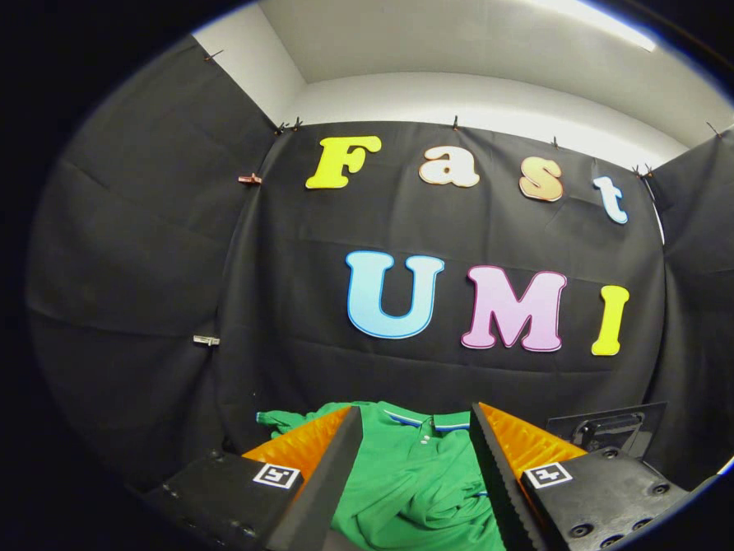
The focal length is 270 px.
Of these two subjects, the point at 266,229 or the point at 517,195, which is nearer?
the point at 517,195

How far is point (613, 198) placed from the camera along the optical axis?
2.646 feet

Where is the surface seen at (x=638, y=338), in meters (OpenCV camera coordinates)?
(1.096, 0.281, 0.653)

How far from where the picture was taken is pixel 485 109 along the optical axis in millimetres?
1046

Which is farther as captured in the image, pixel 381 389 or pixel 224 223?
pixel 224 223

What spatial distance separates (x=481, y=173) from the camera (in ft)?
3.141

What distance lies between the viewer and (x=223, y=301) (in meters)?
0.993

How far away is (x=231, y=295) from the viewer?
998 millimetres

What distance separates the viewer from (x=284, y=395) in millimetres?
921

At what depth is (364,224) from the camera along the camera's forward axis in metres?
0.998

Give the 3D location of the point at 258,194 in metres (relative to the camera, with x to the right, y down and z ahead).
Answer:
(-0.509, -0.423, 1.123)

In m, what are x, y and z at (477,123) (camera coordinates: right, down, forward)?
(0.482, -0.867, 1.033)

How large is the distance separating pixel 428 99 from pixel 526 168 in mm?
696

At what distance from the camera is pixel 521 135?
975 millimetres

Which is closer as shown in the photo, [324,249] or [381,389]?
[381,389]

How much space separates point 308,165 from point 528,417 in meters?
1.491

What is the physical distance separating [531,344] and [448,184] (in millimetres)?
757

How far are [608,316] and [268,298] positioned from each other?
4.394 ft

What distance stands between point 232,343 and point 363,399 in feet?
1.879

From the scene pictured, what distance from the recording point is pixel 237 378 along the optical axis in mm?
942

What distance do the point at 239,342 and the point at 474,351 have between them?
2.926 ft
